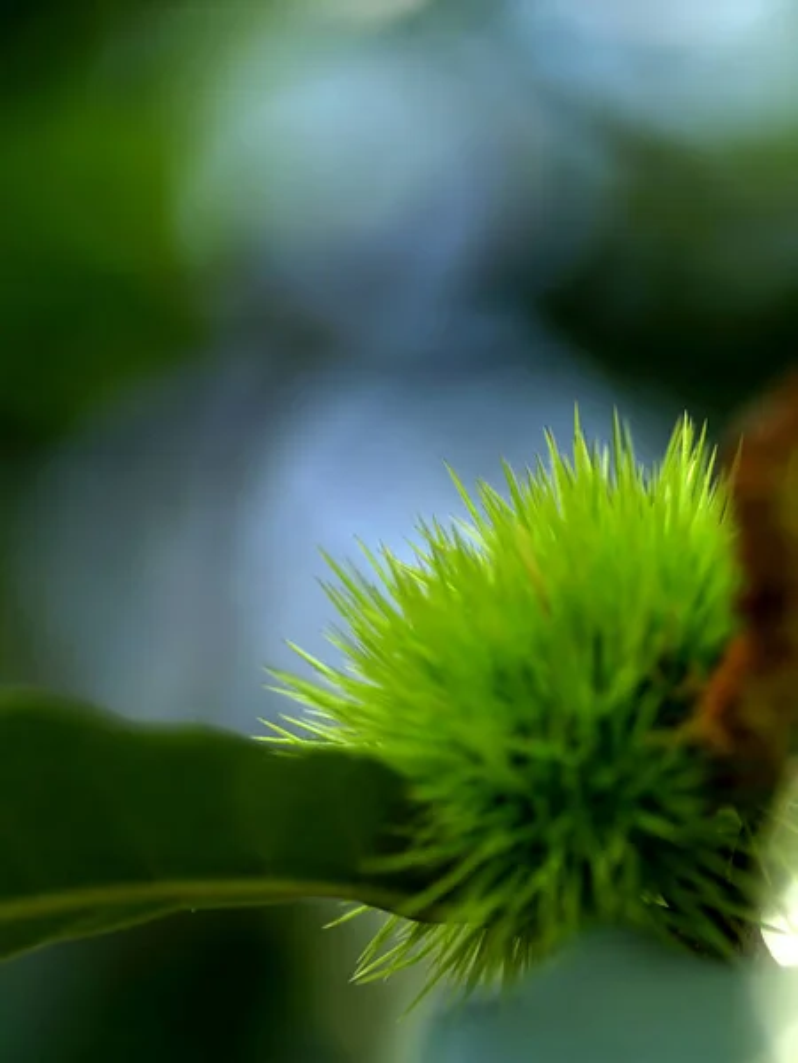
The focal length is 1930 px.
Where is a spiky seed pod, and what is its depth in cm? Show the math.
Pixel: (550, 706)
Edge pixels: (518, 971), (577, 418)
Size in the image = sqrt((577 - 518)**2 + (971 - 418)**2) = 556 px
True size ~ 5.5 cm
Depth = focal length * true size / size in the image = 1930 * 5.5 / 556 = 19.1 cm
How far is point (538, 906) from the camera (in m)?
0.189
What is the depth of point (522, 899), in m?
0.187
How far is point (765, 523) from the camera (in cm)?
16.0
